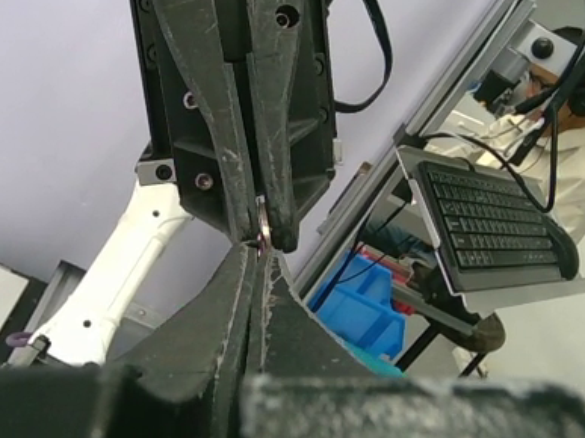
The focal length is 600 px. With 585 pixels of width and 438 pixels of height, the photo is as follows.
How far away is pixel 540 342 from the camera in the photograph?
2.739 meters

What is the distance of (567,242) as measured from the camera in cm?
87.1

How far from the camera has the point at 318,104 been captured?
0.218m

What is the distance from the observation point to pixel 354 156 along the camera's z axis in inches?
28.95

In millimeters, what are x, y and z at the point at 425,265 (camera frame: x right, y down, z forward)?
(334, 115, 1515)

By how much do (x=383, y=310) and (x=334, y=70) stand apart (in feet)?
1.682

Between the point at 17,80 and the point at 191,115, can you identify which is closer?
the point at 191,115

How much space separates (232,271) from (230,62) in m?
0.087

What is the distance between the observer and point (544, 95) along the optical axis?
54.0 centimetres

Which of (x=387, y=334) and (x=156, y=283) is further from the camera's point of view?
(x=387, y=334)

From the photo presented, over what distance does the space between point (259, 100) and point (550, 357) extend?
9.220 ft

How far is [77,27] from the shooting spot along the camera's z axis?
0.652 metres

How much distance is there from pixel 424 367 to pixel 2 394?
2824 millimetres

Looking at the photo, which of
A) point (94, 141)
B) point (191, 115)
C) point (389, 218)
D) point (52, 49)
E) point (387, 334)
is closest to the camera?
point (191, 115)

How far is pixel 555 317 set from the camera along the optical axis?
2.725 meters

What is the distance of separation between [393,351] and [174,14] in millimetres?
992

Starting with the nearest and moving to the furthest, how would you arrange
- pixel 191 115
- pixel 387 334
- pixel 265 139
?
pixel 265 139
pixel 191 115
pixel 387 334

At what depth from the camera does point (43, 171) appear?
73.5cm

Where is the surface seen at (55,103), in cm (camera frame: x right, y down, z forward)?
(-28.3, -13.8, 69.3)

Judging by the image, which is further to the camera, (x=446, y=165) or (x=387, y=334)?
(x=387, y=334)

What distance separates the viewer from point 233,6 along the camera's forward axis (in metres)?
0.193

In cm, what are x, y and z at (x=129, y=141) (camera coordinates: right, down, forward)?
(-20.2, -9.6, 72.6)

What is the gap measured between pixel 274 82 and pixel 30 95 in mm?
602
